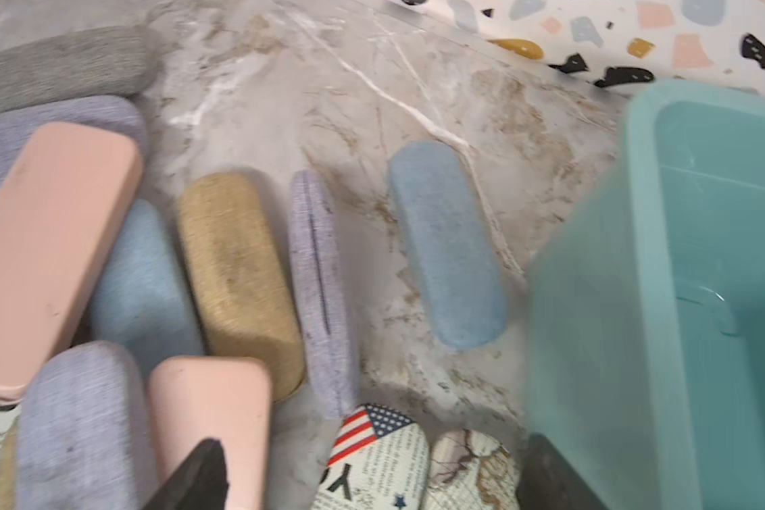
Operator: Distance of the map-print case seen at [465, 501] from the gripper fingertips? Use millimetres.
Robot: 214 millimeters
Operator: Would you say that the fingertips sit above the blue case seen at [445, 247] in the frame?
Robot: no
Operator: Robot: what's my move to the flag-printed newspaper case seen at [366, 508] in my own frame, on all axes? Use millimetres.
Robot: left by 6 millimeters, then down by 176 millimeters, then forward by 98 millimeters
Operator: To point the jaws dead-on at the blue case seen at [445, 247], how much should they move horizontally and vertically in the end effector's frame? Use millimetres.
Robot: right by 49 millimeters, then down by 87 millimeters
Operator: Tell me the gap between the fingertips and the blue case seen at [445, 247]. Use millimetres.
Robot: 242 millimeters
